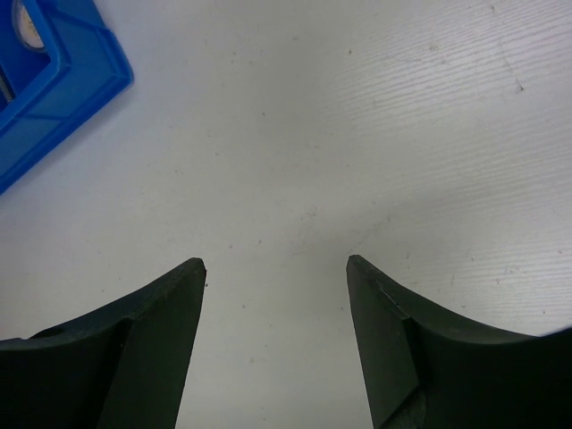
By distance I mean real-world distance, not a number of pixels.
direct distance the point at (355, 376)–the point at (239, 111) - 26.2 cm
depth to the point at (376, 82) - 26.9 cm
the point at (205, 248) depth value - 35.2 cm
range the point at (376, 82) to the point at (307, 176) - 9.1 cm
